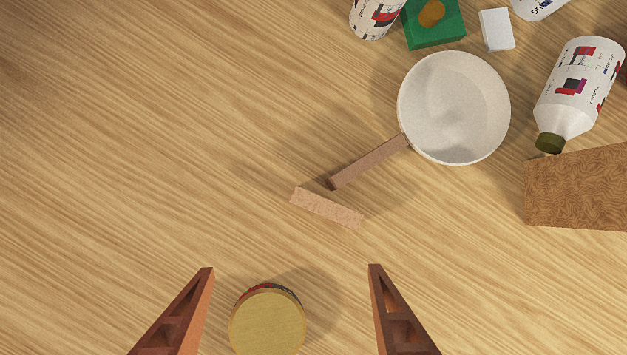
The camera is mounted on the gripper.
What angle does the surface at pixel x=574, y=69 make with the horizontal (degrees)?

About 47 degrees

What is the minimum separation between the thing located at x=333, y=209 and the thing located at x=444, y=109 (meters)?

About 0.102 m

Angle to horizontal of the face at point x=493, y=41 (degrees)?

About 0 degrees

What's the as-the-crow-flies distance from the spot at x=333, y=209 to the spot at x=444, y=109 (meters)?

About 0.202 m

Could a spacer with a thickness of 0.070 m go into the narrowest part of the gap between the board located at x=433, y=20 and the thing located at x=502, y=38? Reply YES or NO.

NO

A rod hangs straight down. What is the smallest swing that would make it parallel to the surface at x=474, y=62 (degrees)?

About 12 degrees

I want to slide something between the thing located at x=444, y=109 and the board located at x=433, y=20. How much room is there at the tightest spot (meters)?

About 0.020 m

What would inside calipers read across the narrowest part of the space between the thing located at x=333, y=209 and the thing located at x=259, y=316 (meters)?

About 0.091 m

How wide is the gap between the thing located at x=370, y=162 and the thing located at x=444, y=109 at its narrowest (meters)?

About 0.014 m

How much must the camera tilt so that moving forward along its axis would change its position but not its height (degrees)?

About 83 degrees

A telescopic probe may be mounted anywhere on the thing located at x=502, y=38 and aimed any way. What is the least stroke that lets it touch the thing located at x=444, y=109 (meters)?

About 0.035 m

